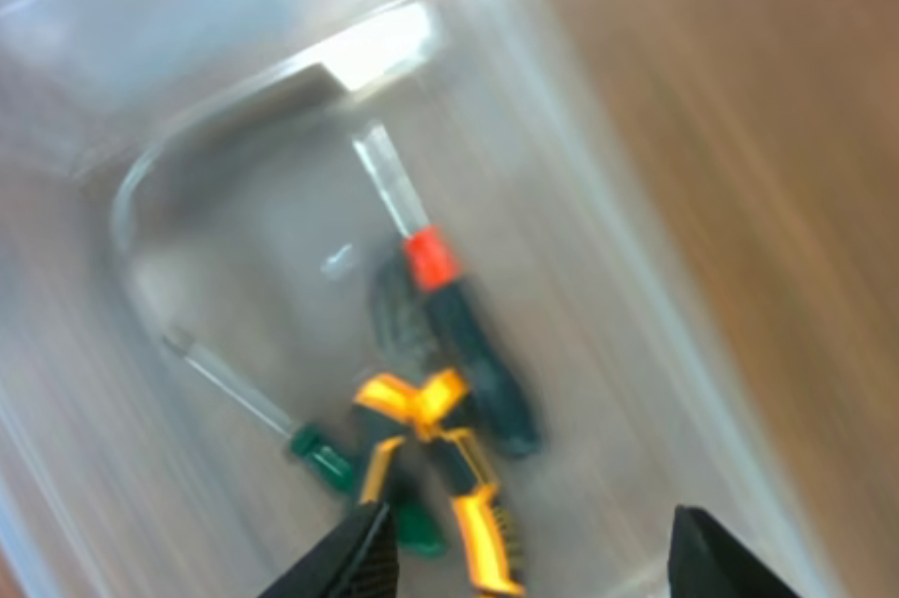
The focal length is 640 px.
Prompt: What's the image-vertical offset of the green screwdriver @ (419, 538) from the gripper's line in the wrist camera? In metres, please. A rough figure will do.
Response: down 0.12 metres

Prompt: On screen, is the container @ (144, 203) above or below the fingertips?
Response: above

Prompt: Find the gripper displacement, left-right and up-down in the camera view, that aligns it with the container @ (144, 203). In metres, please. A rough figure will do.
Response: left 0.16 metres, up 0.00 metres

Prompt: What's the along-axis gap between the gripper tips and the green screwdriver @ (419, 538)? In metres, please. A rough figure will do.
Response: roughly 0.12 metres

